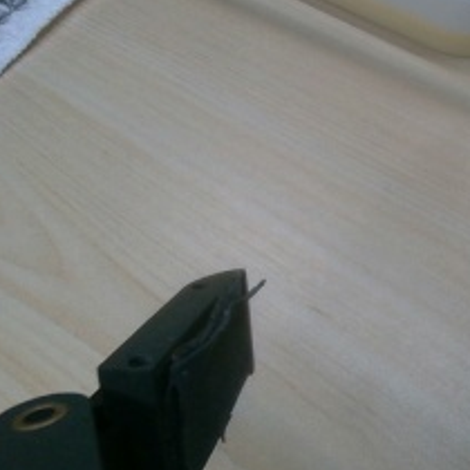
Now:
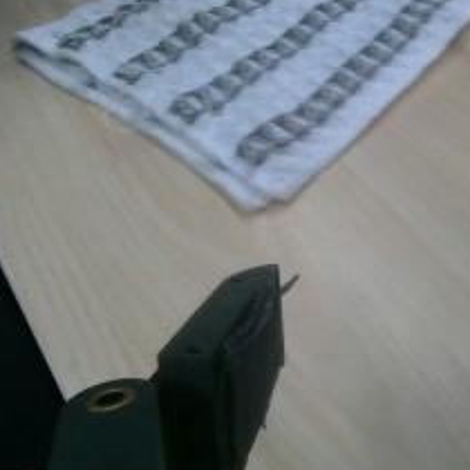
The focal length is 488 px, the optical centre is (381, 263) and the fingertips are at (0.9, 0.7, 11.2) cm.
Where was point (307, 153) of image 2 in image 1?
out of view
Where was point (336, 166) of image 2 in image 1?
[8, 75]
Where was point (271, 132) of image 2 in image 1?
out of view
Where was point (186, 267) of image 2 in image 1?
out of view
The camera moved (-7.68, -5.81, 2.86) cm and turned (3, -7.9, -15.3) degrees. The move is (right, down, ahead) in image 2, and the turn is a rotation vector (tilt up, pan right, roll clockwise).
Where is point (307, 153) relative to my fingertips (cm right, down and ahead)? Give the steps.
Match in image 1: out of view, so can't triangulate
Estimated depth ≈ 17.4 cm
Right of the camera = (x - centre x) · depth / focal length = (307 - 381) · 17.4 / 488 = -2.6 cm
Down from the camera = (y - centre y) · depth / focal length = (153 - 263) · 17.4 / 488 = -3.9 cm
Offset = (right, down, depth) - fingertips = (-2.6, -3.9, 17.4) - (0.9, 0.7, 11.2) = (-3.5, -4.6, 6.2) cm
Between the fingers? no
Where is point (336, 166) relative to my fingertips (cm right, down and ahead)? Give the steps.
Match in image 1: (8, 75)
Lens distortion: small
Without the rotation = (8, 75) rotated by (-3, 7.9, 15.3) degrees = (162, 44)
Shift in x = 162 - 336 = -174 px
Pixels from centre = 162 - 381 = -219 px
Depth = (focal length · move right - pixels from centre · move ahead) / shift = (488 · (-7.68) - (-219) · 2.86) / (-174) = (-3747.84 - (-626.34)) / (-174) = -3121.5 / (-174) = 17.9 cm
Right of the camera = (x - centre x) · depth / focal length = (336 - 381) · 17.9 / 488 = -1.7 cm
Down from the camera = (y - centre y) · depth / focal length = (166 - 263) · 17.9 / 488 = -3.6 cm
Offset = (right, down, depth) - fingertips = (-1.7, -3.6, 17.9) - (0.9, 0.7, 11.2) = (-2.6, -4.3, 6.7) cm
Between the fingers? no
